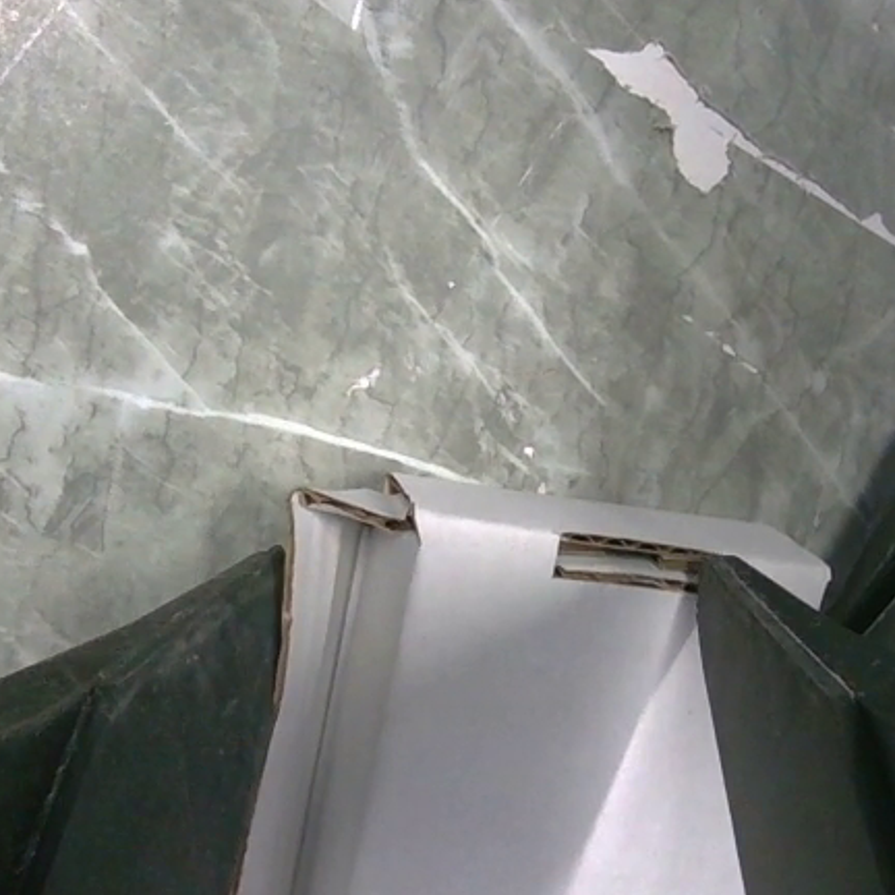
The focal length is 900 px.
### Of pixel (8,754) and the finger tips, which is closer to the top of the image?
the finger tips

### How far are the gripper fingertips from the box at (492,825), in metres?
0.041

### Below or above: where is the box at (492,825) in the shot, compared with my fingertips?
below

